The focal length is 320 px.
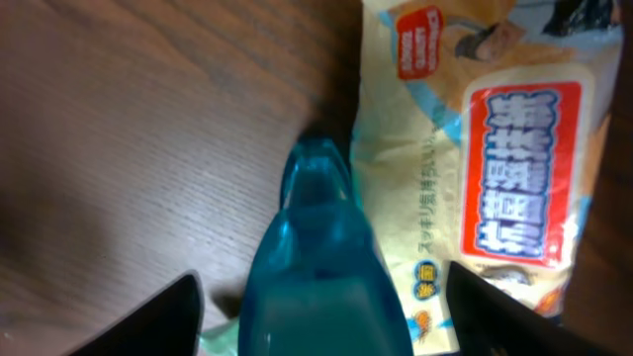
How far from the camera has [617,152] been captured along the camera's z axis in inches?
7.35

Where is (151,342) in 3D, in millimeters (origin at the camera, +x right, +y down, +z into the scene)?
(-36, 37, 71)

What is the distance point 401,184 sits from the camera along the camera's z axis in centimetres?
16.3

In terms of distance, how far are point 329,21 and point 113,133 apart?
134 millimetres

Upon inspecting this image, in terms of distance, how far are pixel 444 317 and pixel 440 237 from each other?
0.132ft

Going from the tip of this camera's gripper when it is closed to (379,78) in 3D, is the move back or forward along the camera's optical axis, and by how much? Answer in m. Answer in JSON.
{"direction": "forward", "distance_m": 0.036}

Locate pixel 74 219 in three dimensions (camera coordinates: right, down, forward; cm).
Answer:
(-14.4, 2.6, 19.2)

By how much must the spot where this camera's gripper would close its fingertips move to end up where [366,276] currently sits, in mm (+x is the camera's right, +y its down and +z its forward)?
(14, -9, -11)

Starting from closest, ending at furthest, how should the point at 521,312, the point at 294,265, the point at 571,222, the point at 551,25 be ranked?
the point at 521,312 < the point at 294,265 < the point at 551,25 < the point at 571,222

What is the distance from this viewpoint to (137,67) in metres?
0.17

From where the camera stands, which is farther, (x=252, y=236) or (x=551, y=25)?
(x=252, y=236)

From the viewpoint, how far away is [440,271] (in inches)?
6.11

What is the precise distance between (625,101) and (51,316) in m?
0.38

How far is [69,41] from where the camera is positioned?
6.49 inches

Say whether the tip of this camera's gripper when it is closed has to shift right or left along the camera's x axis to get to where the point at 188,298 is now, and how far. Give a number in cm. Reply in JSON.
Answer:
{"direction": "left", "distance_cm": 3.4}

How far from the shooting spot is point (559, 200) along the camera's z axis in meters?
0.14

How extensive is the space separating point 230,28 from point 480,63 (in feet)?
0.39

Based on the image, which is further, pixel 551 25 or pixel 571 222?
pixel 571 222

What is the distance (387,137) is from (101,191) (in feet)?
0.55

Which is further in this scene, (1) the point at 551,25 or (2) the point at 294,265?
(1) the point at 551,25

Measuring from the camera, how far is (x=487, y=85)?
0.14 m

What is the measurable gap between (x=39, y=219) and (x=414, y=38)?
0.23m

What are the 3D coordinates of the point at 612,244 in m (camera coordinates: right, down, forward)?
(0.191, 0.044, 0.203)

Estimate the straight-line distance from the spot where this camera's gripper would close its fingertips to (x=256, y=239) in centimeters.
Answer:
10.9

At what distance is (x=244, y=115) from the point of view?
0.18 metres

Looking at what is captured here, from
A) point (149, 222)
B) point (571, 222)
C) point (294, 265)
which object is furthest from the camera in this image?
point (149, 222)

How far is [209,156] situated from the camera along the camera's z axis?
0.18 m
